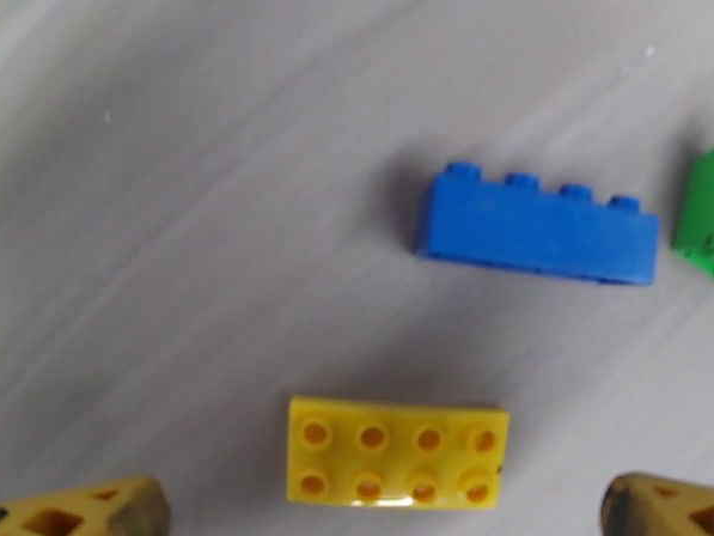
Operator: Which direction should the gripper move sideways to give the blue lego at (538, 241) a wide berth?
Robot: left
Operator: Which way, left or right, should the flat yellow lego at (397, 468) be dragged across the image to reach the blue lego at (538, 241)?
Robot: right
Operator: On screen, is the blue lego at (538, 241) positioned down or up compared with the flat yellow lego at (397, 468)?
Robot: up
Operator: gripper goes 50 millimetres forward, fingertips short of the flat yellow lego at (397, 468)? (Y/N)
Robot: N
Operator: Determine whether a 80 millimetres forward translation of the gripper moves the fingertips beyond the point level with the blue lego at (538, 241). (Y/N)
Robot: Y
